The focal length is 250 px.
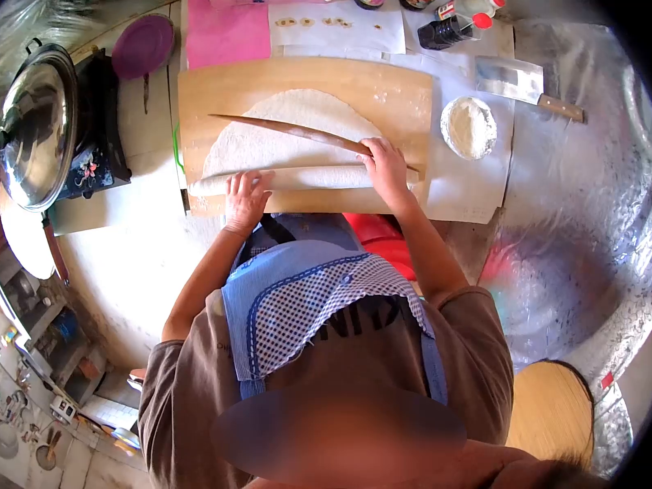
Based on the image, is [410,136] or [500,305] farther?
[500,305]

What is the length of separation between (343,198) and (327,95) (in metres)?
0.238

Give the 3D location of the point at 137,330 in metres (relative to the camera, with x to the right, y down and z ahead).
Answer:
(-1.718, 0.785, 1.733)

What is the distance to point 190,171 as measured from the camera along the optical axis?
0.488 m

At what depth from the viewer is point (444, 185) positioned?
60.9 centimetres

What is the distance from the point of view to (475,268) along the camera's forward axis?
0.767 m

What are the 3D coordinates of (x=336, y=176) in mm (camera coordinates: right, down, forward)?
(23, -139, 503)

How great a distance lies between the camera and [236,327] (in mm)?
226

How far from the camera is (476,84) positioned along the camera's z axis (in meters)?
0.456

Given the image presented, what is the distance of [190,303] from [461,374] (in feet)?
1.261

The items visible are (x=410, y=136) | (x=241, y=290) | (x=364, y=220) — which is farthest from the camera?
(x=364, y=220)

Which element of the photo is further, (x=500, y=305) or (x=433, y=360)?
(x=500, y=305)

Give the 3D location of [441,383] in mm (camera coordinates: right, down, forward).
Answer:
(110, 125, 189)

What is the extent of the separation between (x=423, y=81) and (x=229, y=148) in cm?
45.9

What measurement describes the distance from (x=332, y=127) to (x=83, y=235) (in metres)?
1.940

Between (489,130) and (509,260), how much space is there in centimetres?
37.1

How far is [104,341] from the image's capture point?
1.759 m

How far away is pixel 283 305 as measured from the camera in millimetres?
244

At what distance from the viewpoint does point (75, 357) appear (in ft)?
4.684

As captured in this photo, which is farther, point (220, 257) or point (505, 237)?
point (505, 237)

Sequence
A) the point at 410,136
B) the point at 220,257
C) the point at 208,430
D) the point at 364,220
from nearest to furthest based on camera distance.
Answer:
the point at 208,430 < the point at 220,257 < the point at 410,136 < the point at 364,220

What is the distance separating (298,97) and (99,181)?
1.657 ft

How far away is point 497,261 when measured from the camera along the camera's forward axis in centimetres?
65.2
